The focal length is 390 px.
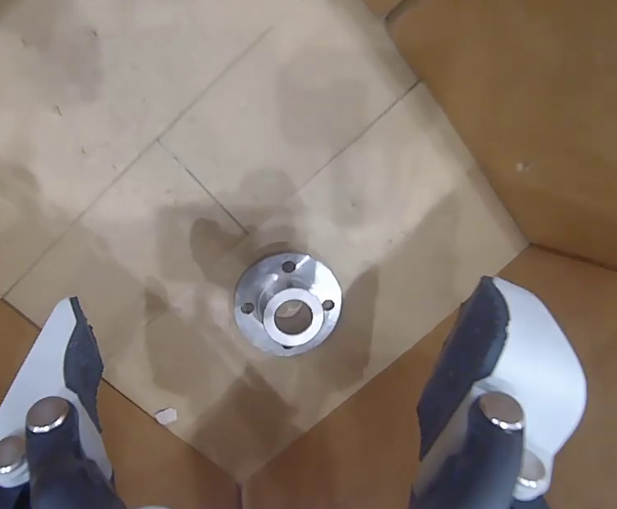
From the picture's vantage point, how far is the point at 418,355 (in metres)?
0.220

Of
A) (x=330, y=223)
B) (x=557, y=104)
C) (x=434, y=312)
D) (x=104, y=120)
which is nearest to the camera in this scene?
(x=557, y=104)

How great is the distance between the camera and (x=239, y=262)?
19.8 centimetres

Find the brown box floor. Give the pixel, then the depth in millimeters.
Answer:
(92,71), 165 millimeters

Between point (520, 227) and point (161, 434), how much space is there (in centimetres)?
22.9

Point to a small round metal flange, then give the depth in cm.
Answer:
[258,288], 19.5 cm

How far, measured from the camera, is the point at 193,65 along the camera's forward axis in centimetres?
17.4

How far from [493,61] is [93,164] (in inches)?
6.66

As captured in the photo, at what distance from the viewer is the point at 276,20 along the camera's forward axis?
0.177 metres

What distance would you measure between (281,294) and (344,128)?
85mm

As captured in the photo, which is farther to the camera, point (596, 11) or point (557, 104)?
point (557, 104)

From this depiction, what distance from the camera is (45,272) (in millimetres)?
179

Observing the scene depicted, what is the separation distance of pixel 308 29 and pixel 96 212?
0.128 meters

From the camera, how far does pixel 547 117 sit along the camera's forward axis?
147mm

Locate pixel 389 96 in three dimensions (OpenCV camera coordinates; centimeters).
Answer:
(3.7, -7.5, 19.5)

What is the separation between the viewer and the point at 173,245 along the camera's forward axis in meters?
0.189

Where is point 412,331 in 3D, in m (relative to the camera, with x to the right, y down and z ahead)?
(0.057, 0.045, 0.227)

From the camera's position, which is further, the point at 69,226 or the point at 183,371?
the point at 183,371

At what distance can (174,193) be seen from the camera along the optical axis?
184 millimetres
